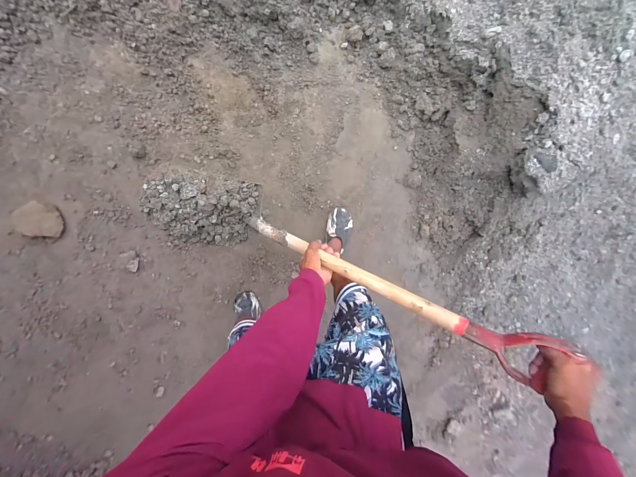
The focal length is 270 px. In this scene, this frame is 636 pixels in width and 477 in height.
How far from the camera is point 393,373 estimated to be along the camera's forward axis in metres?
0.589

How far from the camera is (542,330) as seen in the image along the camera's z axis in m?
1.430

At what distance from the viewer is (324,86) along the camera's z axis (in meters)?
1.166

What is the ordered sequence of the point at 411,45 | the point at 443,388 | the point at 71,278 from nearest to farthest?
1. the point at 411,45
2. the point at 71,278
3. the point at 443,388

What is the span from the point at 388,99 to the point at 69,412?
2.074 m

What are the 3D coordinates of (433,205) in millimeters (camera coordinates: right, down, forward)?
(526, -149, 1221)

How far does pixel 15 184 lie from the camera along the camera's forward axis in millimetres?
1143

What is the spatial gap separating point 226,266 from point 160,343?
0.486 m

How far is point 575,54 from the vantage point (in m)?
0.929

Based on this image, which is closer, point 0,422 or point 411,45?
point 411,45

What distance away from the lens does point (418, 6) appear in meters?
1.007

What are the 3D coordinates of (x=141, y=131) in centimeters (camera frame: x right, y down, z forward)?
(-75.0, -45.3, 114.0)

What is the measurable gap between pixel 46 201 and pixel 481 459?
102.57 inches

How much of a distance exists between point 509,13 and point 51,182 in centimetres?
191.0

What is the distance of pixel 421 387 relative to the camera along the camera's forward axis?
4.712 feet

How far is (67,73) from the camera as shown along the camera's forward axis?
1.101 m

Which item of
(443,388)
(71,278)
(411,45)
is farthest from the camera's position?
(443,388)

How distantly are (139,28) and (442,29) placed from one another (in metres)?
1.191

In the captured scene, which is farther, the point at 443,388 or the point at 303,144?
the point at 443,388

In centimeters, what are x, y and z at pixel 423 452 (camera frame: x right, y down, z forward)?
(13.4, 27.2, 34.3)

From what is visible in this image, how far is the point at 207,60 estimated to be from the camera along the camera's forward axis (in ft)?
3.731

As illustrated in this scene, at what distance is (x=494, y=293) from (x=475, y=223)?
441mm

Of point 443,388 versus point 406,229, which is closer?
point 406,229
